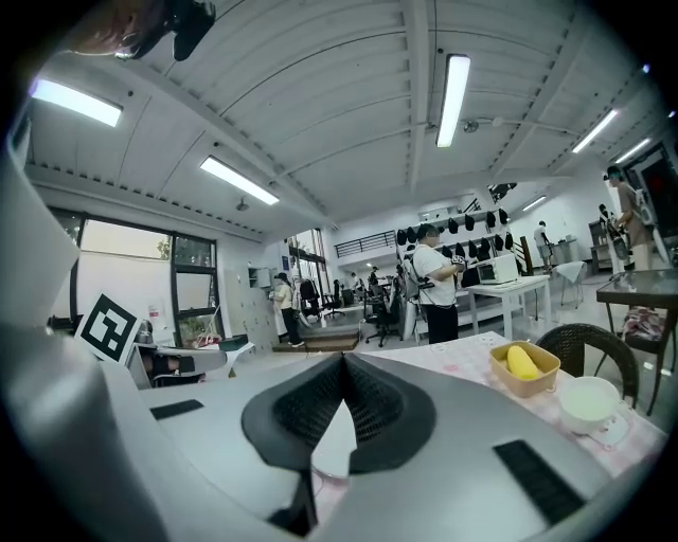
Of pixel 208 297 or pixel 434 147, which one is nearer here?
pixel 434 147

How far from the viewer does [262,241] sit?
4.00 meters

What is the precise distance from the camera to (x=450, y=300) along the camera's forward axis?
1.34m

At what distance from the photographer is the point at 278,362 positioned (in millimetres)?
2522

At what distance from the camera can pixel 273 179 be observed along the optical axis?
2.09m

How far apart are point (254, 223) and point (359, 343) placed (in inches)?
138.04

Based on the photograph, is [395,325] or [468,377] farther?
[395,325]

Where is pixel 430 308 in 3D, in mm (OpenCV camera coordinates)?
(844, 321, 1424)

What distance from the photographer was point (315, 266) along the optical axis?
4.78 meters

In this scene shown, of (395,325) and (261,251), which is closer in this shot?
(395,325)

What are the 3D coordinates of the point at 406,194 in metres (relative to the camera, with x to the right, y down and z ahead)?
(1.365, -1.764, 3.129)

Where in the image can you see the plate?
[331, 438]

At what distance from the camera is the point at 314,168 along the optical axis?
224.8cm

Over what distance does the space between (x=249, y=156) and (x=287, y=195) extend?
1144 mm

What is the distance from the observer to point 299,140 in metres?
1.67

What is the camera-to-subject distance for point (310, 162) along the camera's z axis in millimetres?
2054

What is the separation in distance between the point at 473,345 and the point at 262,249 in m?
4.61

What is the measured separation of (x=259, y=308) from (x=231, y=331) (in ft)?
2.42
